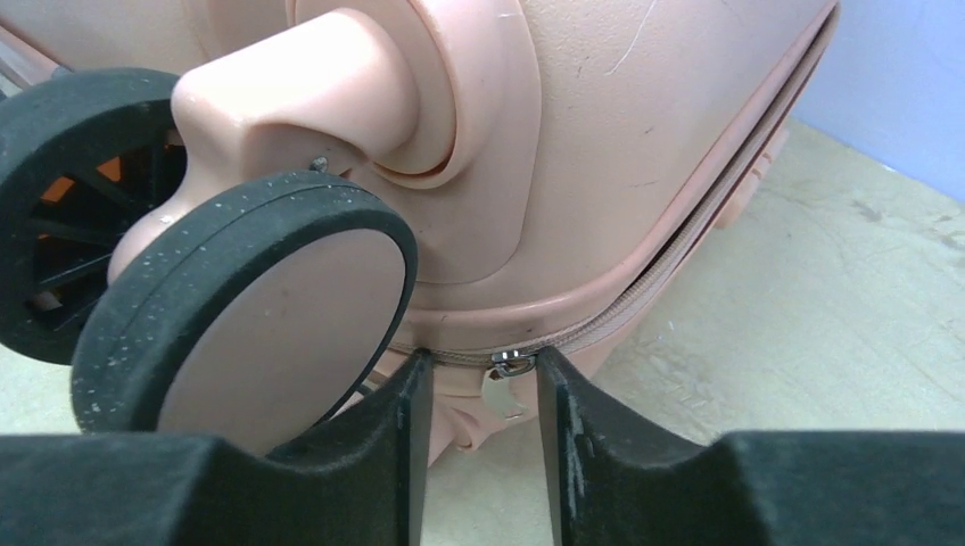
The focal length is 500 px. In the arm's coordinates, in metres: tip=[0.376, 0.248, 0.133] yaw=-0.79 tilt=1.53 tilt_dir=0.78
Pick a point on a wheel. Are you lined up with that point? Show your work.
Wheel: at (91, 165)
Spot straight below the gripper: (485, 367)
Gap right in the image ≈ -0.061 m
Gap up in the image ≈ -0.019 m (as if seen from straight overhead; perspective puts the point's pixel above the landing spot)
Image right, in the arm's axes = (cos(yaw), sin(yaw)) = (cos(-0.79), sin(-0.79)) = (0.704, -0.710)
Image up, in the arm's axes = (-sin(yaw), cos(yaw)) = (0.710, 0.704)
Move = gap right × image right + gap up × image up = -0.061 × (0.704, -0.710) + (-0.019) × (0.710, 0.704) = (-0.056, 0.030) m
Goal = tip + move = (0.376, 0.248) + (-0.056, 0.030) = (0.320, 0.278) m
Length of the move = √((-0.056)² + 0.030²) = 0.064 m
Lined up (within 0.02 m)? 0.064 ≥ 0.02, so no
